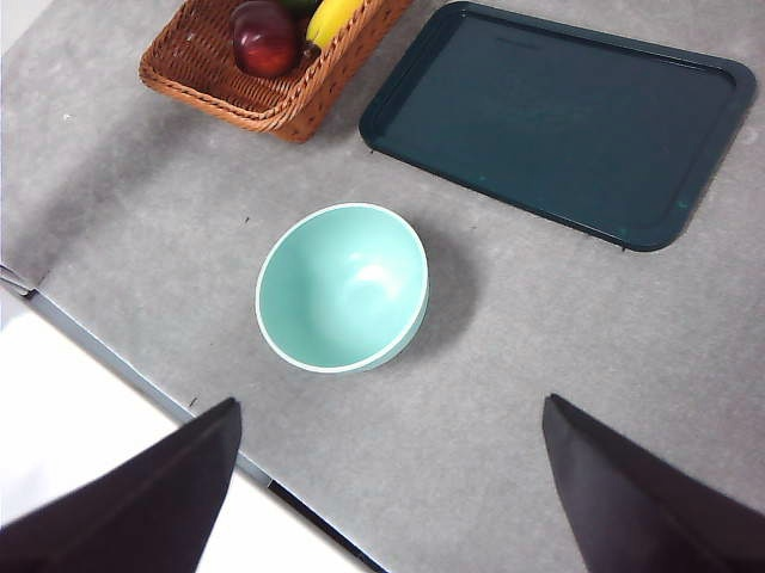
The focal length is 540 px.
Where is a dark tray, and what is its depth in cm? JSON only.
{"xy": [562, 114], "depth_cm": 41.2}
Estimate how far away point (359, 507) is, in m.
0.343
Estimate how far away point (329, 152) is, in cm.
46.9
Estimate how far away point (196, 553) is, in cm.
10.1
